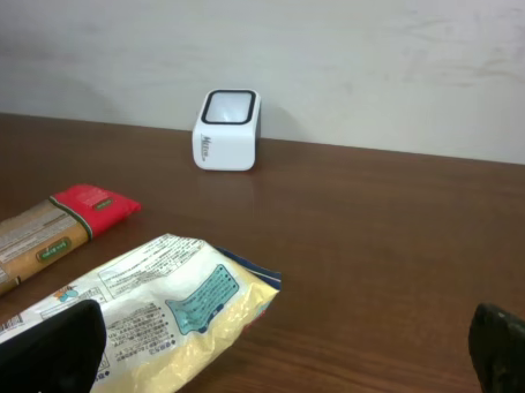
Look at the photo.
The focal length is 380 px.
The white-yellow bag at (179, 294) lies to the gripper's left.
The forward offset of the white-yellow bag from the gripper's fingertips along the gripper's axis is 16 cm.
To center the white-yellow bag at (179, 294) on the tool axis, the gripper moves 8 cm to the left and 13 cm down.
